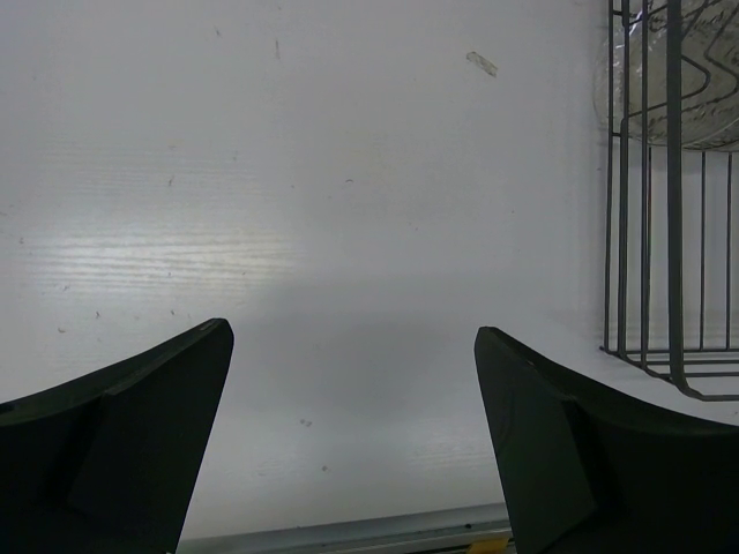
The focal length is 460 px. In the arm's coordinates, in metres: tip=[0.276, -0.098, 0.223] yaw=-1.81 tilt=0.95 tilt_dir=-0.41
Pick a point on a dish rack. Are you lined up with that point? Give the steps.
Dish rack: at (671, 214)
Spot straight below the gripper: (300, 314)
Error right in the image ≈ 0.244 m
Error up in the image ≈ 0.072 m
Image right, in the arm's axes = (cos(yaw), sin(yaw)) = (cos(-1.81), sin(-1.81)) = (-0.237, -0.972)
Image up, in the arm's axes = (-sin(yaw), cos(yaw)) = (0.972, -0.237)
Move = error right * image right + error up * image up = 0.244 * (-0.237, -0.972) + 0.072 * (0.972, -0.237) = (0.012, -0.254) m
Goal = tip + move = (0.276, -0.098) + (0.012, -0.254) = (0.288, -0.352) m
Distance to move = sqrt(0.012^2 + (-0.254)^2) = 0.254 m
Lined up (within 0.02 m)? 0.254 >= 0.02, so no
